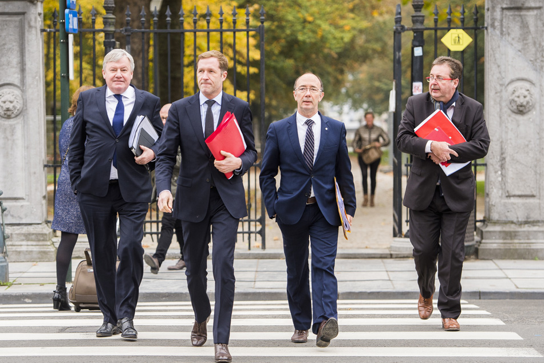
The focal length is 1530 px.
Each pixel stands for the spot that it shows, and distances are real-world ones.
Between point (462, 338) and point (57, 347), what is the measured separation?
301 centimetres

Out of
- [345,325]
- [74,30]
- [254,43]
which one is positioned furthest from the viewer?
[254,43]

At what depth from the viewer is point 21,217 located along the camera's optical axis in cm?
1916

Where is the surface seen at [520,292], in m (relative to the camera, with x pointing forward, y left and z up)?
(14.95, -2.43, -1.09)

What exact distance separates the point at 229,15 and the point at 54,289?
998 inches

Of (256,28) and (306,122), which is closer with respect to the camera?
(306,122)

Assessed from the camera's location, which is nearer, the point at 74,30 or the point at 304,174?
the point at 304,174

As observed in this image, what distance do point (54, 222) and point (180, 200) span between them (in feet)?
11.3

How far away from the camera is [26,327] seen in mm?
12297

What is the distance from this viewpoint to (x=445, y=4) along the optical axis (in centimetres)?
5737

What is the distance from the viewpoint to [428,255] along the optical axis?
12280 mm

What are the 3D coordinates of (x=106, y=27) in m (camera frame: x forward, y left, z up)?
(18.72, 2.03, 1.89)

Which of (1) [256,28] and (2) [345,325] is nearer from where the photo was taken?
(2) [345,325]

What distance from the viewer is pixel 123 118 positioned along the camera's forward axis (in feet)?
37.4

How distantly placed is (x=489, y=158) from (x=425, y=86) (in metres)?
20.2

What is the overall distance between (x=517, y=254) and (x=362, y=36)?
184 ft

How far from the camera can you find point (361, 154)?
3165cm

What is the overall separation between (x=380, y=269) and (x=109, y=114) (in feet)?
22.4

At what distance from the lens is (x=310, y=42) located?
183ft

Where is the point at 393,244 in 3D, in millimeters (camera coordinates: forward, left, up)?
(19414, -1537, -800)

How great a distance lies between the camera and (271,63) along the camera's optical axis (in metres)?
55.7

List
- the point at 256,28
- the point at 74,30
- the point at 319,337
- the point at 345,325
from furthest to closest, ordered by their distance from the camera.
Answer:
the point at 256,28
the point at 74,30
the point at 345,325
the point at 319,337

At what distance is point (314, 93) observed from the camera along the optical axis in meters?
10.6
